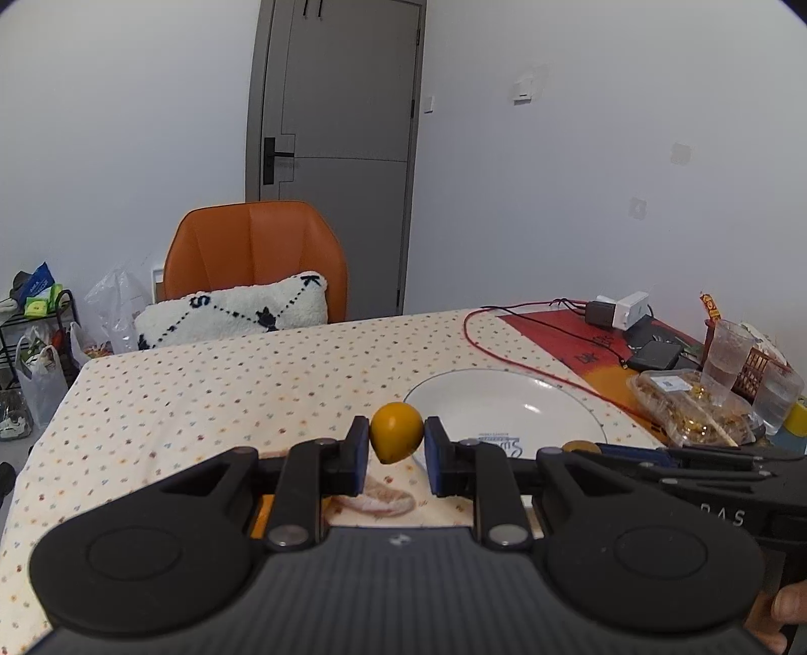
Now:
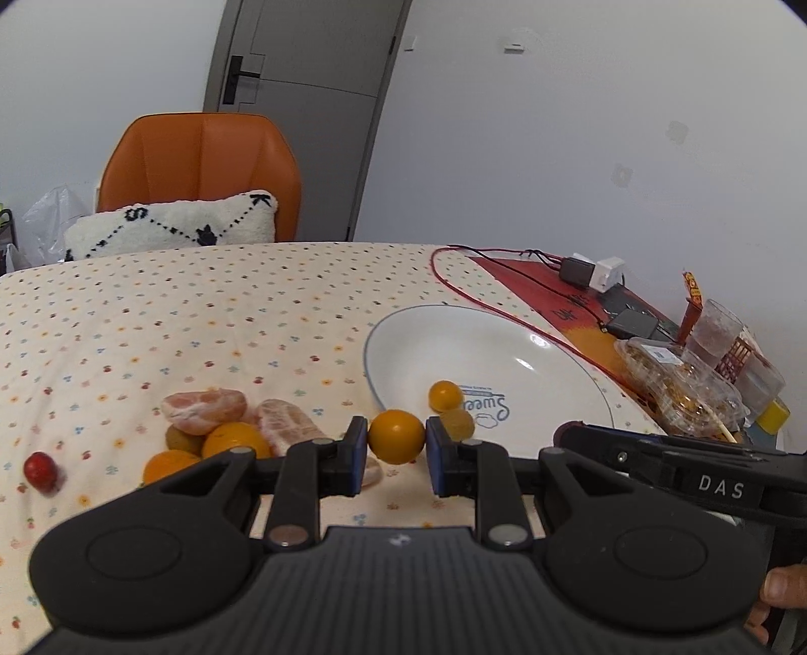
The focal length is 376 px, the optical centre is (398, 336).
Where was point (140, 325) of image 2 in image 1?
[223, 403]
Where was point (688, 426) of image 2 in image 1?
[694, 446]
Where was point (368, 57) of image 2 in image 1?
[392, 123]
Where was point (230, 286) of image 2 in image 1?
[293, 367]
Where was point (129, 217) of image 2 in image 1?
[194, 304]
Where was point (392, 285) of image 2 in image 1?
[428, 354]
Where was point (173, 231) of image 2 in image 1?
[235, 314]
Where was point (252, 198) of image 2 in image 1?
[303, 279]
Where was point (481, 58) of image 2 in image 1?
[494, 113]
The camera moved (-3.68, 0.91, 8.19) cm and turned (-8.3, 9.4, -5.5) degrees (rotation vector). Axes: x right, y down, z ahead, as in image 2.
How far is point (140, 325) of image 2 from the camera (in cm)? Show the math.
Same point in image 1: (223, 403)
Lens distortion: too large to triangulate
Estimated depth ≈ 27.7 cm
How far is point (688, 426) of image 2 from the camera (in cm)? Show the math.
Same point in image 1: (694, 446)
Lens distortion: too large to triangulate
Estimated depth ≈ 29.6 cm
